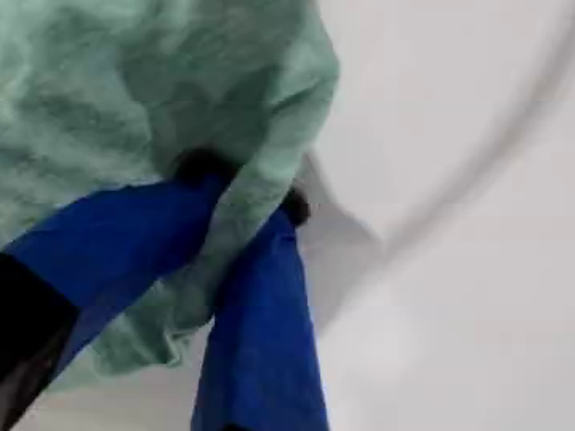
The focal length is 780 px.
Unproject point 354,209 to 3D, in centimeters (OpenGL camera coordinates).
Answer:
(1.6, 0.2, -19.4)

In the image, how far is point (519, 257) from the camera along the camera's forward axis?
0.644ft

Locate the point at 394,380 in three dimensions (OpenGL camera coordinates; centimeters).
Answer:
(3.0, -4.6, -21.8)

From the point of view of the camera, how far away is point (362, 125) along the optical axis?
183 mm

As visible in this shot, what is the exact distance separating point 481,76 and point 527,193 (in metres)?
0.03

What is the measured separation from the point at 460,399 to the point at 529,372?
0.065 ft

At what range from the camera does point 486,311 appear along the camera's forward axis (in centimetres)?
20.4

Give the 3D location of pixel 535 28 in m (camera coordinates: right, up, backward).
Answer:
(0.052, 0.039, -0.171)

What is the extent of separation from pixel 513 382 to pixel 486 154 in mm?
68

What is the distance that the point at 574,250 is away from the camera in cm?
19.4

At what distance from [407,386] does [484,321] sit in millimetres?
30

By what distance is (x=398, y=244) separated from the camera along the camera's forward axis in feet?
0.65

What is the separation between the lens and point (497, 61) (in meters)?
0.17

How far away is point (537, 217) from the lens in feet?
0.63

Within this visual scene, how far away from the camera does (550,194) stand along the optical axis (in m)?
0.19

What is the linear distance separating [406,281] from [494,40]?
6.3 cm

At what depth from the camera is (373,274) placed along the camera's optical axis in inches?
7.98

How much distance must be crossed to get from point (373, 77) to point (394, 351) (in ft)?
0.25
